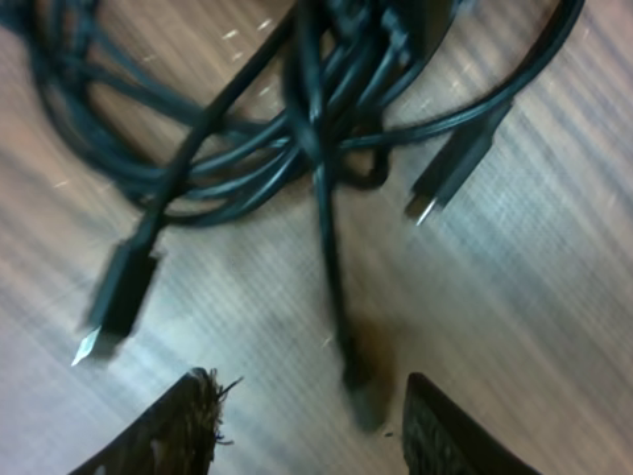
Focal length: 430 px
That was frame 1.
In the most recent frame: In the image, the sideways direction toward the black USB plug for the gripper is right.
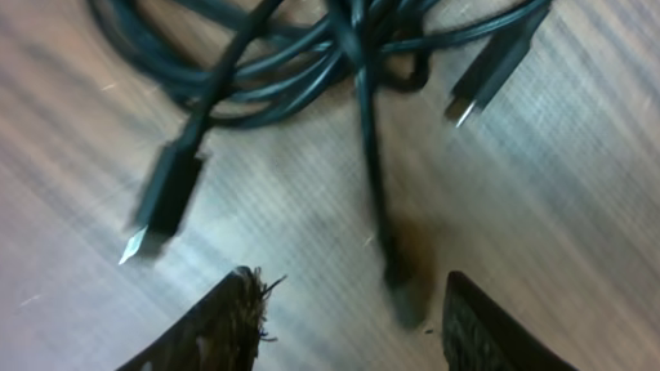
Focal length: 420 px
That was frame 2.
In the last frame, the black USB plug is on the right.
